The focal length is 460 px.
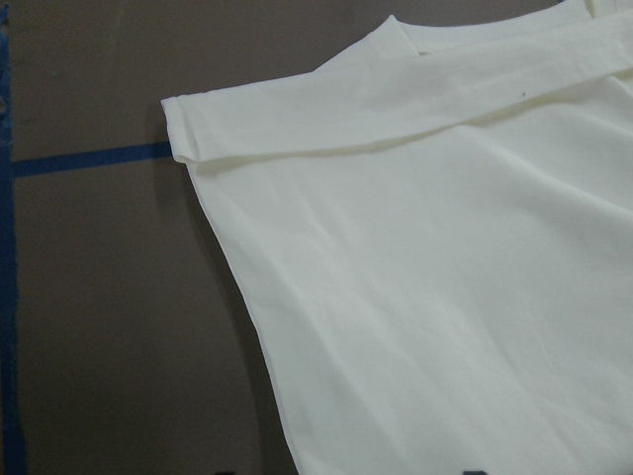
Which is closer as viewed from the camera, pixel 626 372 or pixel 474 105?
pixel 626 372

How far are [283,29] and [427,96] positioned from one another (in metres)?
0.11

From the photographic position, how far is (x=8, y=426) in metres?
0.22

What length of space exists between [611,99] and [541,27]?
7.1 cm

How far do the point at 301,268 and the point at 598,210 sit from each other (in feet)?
0.61

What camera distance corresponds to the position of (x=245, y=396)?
23.4 cm

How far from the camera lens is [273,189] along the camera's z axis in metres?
0.26

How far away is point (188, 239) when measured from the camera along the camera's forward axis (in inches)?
10.01

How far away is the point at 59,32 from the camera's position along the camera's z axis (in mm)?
284

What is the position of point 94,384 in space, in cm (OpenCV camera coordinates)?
(-11.0, 7.1, 22.6)

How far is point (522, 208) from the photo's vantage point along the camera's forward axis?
280 millimetres

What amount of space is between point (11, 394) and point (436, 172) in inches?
10.06

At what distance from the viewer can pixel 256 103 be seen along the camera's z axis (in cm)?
27.7

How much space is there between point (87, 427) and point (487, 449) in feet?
0.65

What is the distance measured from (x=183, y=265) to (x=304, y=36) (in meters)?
0.17

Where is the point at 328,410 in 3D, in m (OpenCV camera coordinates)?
(0.006, 0.085, 0.230)

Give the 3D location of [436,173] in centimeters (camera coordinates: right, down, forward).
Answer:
(7.3, -4.0, 28.0)

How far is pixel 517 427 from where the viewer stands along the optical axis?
0.784 feet

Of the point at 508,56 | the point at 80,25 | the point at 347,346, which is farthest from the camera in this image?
the point at 508,56

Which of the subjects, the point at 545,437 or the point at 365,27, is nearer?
the point at 545,437

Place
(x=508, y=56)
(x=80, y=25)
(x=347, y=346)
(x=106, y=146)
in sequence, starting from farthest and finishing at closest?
(x=508, y=56), (x=80, y=25), (x=106, y=146), (x=347, y=346)

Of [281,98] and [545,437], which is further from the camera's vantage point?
[281,98]

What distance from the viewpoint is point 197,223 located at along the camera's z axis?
0.26 m
